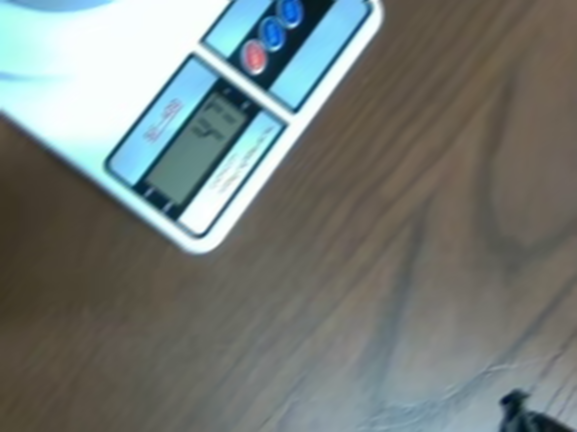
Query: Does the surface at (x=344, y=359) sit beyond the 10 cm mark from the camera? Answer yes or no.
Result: yes
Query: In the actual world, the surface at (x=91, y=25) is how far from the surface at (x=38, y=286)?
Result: 11.9 cm
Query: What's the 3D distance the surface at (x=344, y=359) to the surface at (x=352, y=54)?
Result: 14.0 cm
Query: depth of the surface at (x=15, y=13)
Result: 27.6 cm
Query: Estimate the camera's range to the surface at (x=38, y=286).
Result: 29.3 cm
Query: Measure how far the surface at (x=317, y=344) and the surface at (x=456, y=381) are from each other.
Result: 6.4 cm
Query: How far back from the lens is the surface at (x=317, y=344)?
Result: 30.9 cm
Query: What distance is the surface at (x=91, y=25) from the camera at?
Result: 28.2 cm
